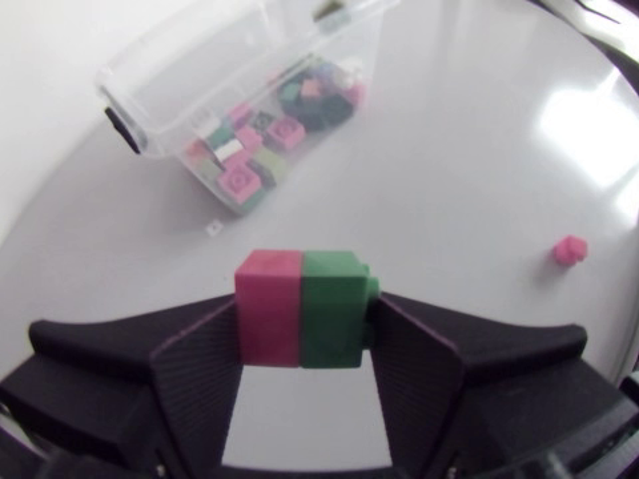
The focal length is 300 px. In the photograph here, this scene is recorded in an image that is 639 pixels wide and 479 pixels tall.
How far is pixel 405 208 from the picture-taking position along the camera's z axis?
0.32 meters

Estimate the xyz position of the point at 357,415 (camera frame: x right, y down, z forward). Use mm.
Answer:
(36, 164, 245)

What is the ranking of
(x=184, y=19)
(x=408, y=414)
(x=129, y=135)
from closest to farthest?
(x=408, y=414) → (x=129, y=135) → (x=184, y=19)

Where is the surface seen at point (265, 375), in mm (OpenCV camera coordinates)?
(-50, 132, 266)

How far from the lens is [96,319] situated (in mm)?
297

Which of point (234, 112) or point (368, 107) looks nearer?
point (234, 112)

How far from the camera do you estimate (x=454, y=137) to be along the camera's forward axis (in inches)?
13.61

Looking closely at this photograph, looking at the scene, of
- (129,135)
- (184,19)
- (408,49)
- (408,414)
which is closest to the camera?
(408,414)

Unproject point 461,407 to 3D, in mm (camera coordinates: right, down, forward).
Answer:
(25, 30, 43)

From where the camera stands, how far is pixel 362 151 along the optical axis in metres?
0.35

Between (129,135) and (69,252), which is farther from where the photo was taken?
(69,252)

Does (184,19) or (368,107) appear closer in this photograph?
(184,19)

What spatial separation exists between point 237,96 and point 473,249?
267 mm

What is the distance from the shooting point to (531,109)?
35.5 centimetres

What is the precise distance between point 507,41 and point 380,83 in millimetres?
346

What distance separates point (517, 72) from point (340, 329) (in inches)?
21.92

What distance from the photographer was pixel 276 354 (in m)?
0.09

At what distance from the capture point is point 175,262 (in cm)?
31.7

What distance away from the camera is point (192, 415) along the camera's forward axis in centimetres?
5.5

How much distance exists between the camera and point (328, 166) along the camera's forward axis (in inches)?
13.56

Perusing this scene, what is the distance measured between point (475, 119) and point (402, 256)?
23.2 cm

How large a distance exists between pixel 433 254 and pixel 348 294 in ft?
0.77

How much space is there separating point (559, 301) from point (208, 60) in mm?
500
